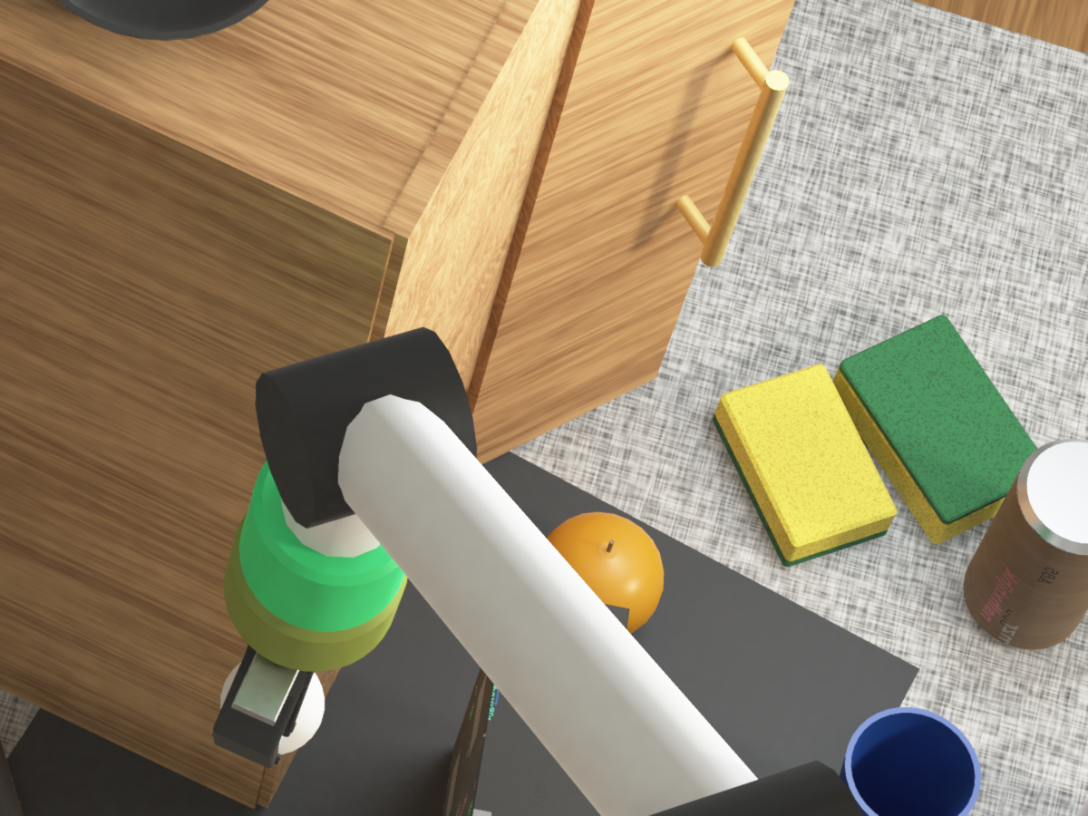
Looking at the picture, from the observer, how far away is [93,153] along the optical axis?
1673 mm

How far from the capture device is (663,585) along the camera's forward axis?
85.64 inches

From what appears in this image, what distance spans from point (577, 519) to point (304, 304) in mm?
492

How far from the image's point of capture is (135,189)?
1.681 m

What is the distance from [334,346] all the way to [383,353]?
243 millimetres

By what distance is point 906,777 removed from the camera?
2131 mm

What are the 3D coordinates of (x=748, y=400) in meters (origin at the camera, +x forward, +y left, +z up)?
(2.246, -0.109, 0.004)

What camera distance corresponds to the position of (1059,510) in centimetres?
213.3

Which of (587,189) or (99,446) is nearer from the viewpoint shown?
(99,446)

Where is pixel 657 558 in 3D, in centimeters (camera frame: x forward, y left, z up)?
(216.8, -5.8, -7.7)

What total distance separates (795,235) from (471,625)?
0.994 m

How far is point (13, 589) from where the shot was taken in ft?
6.659

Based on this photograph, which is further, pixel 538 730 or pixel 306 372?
pixel 306 372

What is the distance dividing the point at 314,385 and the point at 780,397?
81.5cm

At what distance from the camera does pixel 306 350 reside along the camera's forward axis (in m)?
1.728

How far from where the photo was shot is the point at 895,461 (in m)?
2.251
